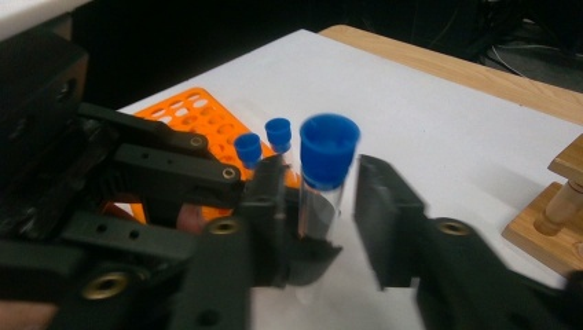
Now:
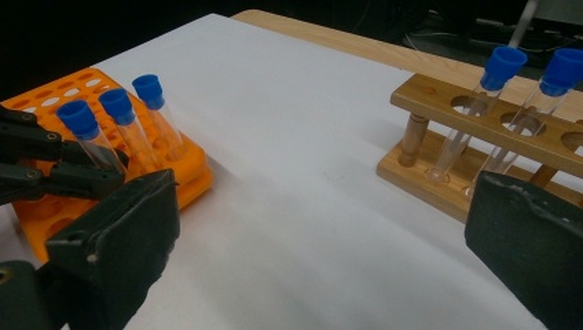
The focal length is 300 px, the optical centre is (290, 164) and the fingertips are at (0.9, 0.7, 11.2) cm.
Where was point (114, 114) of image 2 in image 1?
[247, 160]
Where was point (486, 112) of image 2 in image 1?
out of view
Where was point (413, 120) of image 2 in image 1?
[573, 189]
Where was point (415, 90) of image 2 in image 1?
[581, 155]
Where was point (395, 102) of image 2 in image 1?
[554, 167]
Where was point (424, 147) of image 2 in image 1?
[577, 218]
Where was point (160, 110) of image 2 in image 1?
[284, 154]
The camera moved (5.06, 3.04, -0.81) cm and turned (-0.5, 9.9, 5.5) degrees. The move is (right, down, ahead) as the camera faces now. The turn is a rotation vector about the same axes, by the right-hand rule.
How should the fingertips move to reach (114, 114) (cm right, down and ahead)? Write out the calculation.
Same point in image 1: (247, 160)
Lens distortion: small
With the camera's turn undone = (247, 160) rotated by (0.5, -9.9, -5.5) degrees = (192, 164)
Shift in x = 192 - 114 = 78 px
Pixels from centre = 192 - 290 = -98 px
Depth = (focal length * move right - pixels from centre * move ahead) / shift = (300 * 5.06 - (-98) * (-0.81)) / 78 = (1518 - 79.38) / 78 = 1438.62 / 78 = 18.4 cm
Right of the camera = (x - centre x) * depth / focal length = (114 - 290) * 18.4 / 300 = -10.8 cm
Down from the camera = (y - centre y) * depth / focal length = (114 - 164) * 18.4 / 300 = -3.1 cm
From the fingertips = (right, down, depth) - fingertips = (-10.8, -3.1, 18.4) - (0.9, 0.7, 11.2) = (-11.7, -3.8, 7.2) cm
Between the fingers? no
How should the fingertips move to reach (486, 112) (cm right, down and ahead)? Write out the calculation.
Same point in image 1: out of view, so can't triangulate
Estimated depth ≈ 17.9 cm
Right of the camera = (x - centre x) * depth / focal length = (486 - 290) * 17.9 / 300 = 11.7 cm
Down from the camera = (y - centre y) * depth / focal length = (112 - 164) * 17.9 / 300 = -3.1 cm
From the fingertips = (right, down, depth) - fingertips = (11.7, -3.1, 17.9) - (0.9, 0.7, 11.2) = (10.8, -3.8, 6.7) cm
Between the fingers? no
